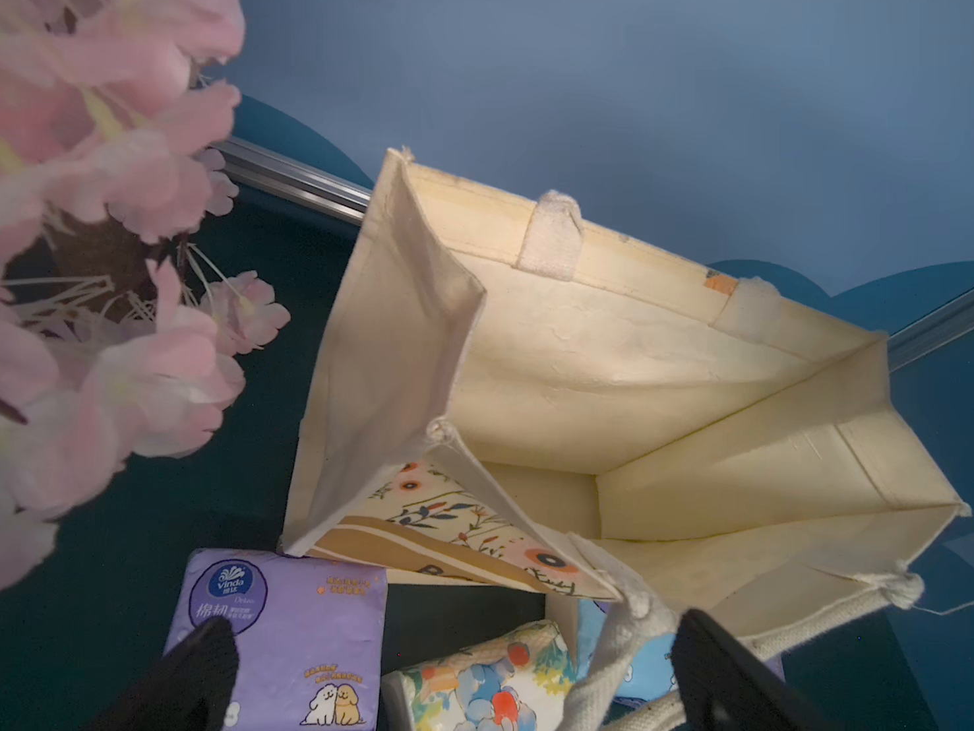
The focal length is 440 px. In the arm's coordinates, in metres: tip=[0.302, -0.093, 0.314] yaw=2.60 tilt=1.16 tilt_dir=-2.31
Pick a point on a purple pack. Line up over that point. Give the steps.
Purple pack: at (283, 625)
Spot straight below the gripper: (305, 669)
Offset right in the picture ≈ -0.018 m
Offset up in the picture ≈ 0.022 m
Picture right, in the arm's axes = (cos(yaw), sin(yaw)) = (cos(2.60), sin(2.60)) = (-0.857, 0.516)
Picture up, in the arm's axes = (-sin(yaw), cos(yaw)) = (-0.516, -0.857)
Move = offset right × picture right + offset up × picture up = -0.018 × (-0.857, 0.516) + 0.022 × (-0.516, -0.857) = (0.004, -0.028) m
New position = tip + move = (0.302, -0.093) + (0.004, -0.028) = (0.306, -0.121) m
Length of the move = √(0.004² + (-0.028)²) = 0.028 m
Lined up before the move (within 0.02 m)? 0.028 ≥ 0.02, so no
